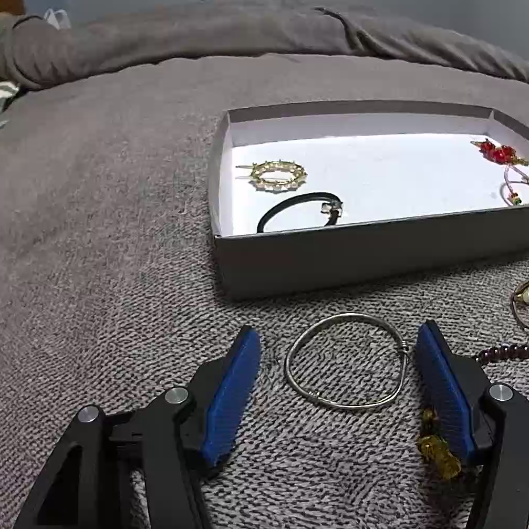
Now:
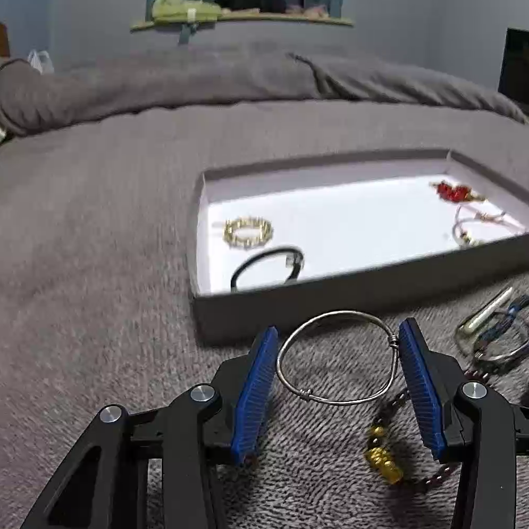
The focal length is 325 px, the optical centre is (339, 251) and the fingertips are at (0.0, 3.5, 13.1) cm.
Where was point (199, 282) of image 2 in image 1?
[221, 225]
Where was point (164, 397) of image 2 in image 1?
[171, 368]
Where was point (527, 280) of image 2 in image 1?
out of view
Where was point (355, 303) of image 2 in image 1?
[399, 256]
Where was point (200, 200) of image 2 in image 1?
[224, 141]
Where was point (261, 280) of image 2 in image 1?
[292, 226]
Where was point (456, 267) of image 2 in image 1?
[506, 228]
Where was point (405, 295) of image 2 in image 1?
[454, 254]
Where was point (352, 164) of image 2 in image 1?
[389, 114]
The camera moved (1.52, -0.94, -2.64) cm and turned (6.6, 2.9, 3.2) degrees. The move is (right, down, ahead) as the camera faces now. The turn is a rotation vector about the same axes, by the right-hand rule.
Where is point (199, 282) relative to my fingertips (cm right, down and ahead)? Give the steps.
In image 1: (221, 225)
Lens distortion: too large to triangulate
Estimated depth ≈ 16.9 cm
Right of the camera ≈ -7.9 cm
Down from the camera ≈ 1.8 cm
From the fingertips = (right, down, depth) - fingertips = (-7.9, 1.8, 16.9) - (0.0, 3.5, 13.1) = (-7.9, -1.7, 3.8) cm
Is that point where the fingertips would close? no
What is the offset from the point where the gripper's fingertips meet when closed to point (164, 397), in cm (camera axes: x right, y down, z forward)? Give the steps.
In image 1: (171, 368)
Lens distortion: too large to triangulate
Estimated depth ≈ 12.0 cm
Right of the camera ≈ -7.9 cm
Down from the camera ≈ 6.6 cm
From the fingertips = (right, down, depth) - fingertips = (-7.9, 6.6, 12.0) - (0.0, 3.5, 13.1) = (-7.9, 3.1, -1.1) cm
Is that point where the fingertips would close? no
